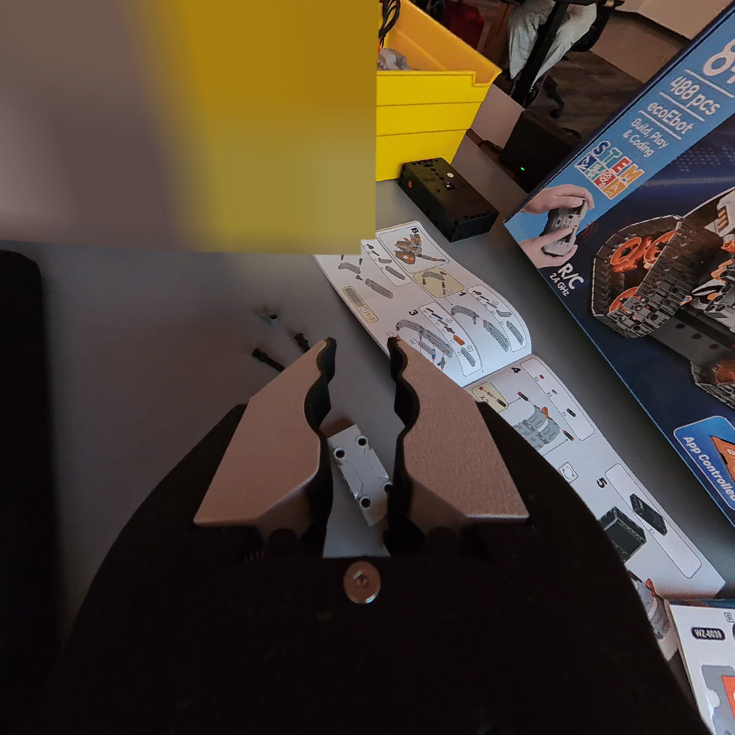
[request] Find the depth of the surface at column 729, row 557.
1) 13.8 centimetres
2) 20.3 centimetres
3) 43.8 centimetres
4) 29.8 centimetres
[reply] 2
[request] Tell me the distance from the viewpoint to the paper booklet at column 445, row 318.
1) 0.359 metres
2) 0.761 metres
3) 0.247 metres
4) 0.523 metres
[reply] 3
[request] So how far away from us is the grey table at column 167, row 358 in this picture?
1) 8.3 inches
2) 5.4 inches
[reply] 1
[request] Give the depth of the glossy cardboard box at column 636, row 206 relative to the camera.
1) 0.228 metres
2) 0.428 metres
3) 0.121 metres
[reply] 1
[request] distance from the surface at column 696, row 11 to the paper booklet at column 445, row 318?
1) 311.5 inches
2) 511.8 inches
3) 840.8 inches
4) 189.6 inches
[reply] 1
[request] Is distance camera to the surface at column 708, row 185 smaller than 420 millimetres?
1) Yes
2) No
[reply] 1
